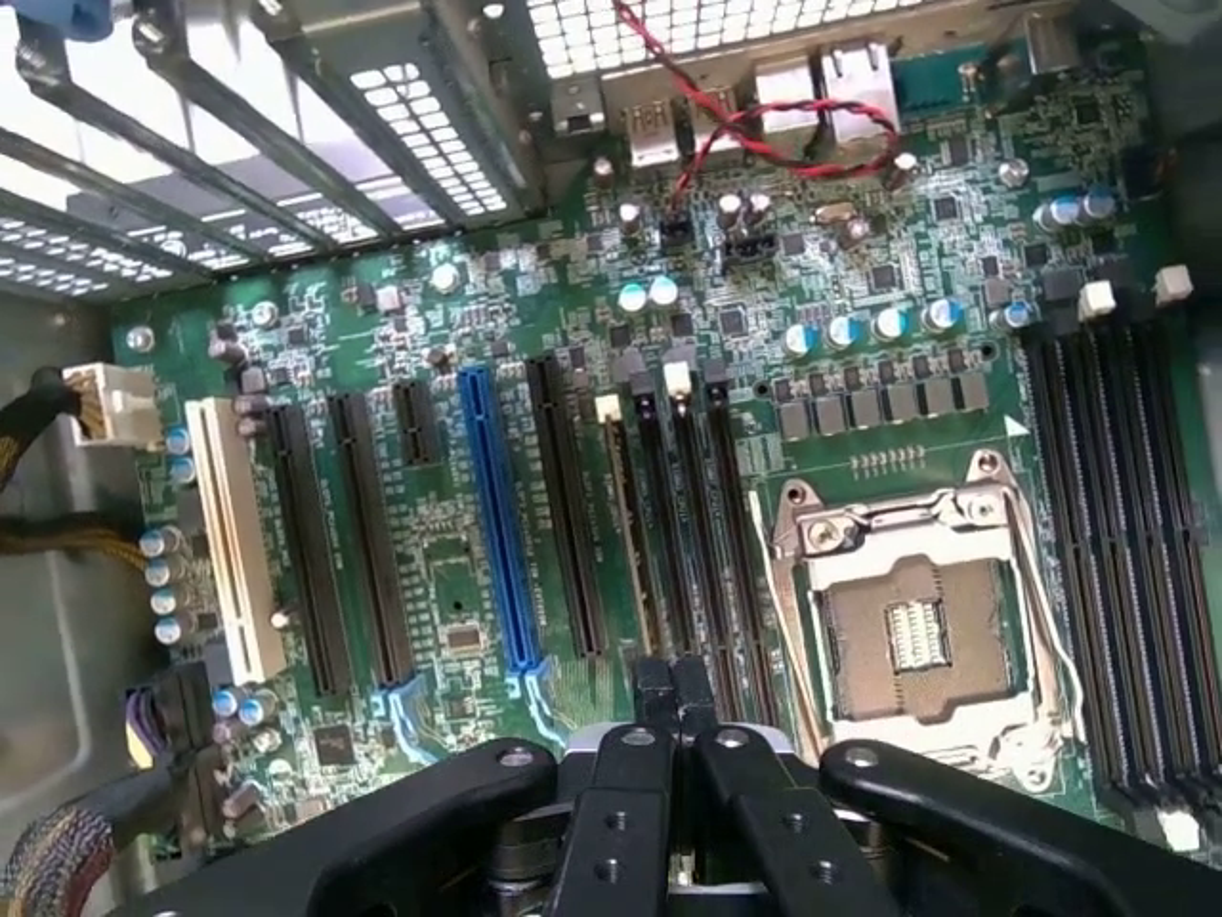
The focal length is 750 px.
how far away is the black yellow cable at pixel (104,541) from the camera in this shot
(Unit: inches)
8.8 inches
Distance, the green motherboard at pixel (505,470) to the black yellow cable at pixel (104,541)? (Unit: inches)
4.8 inches
